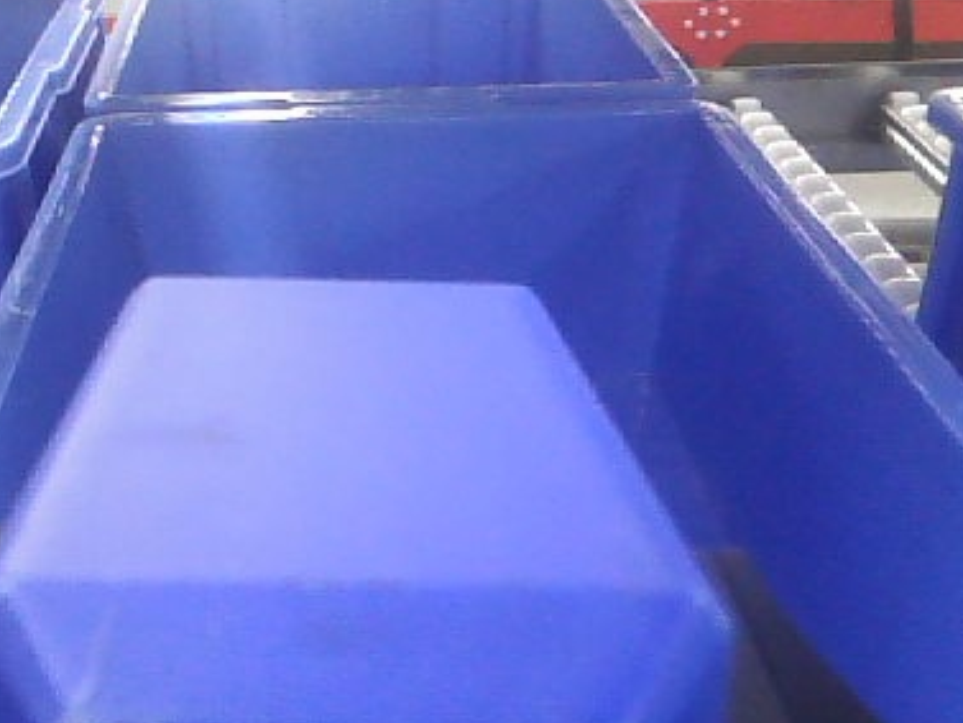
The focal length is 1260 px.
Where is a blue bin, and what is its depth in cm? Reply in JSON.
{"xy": [374, 6], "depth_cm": 110.1}
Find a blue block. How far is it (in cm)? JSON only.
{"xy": [346, 624], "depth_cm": 7.0}
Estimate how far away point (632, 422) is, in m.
0.703
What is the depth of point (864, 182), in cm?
120.1
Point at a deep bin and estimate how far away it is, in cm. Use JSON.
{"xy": [805, 435], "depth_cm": 52.4}
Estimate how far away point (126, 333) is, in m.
0.113
